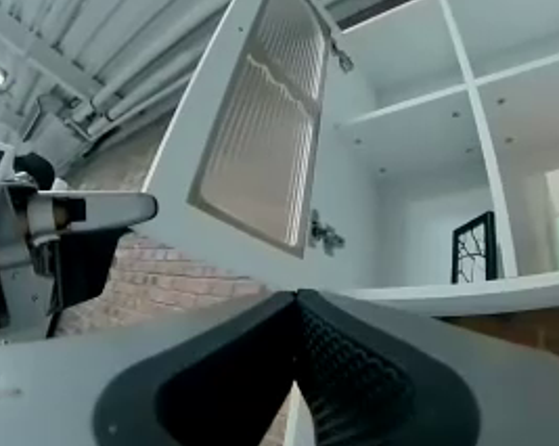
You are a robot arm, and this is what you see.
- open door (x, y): (260,118)
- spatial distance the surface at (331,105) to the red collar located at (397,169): Not found.
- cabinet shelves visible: Yes.
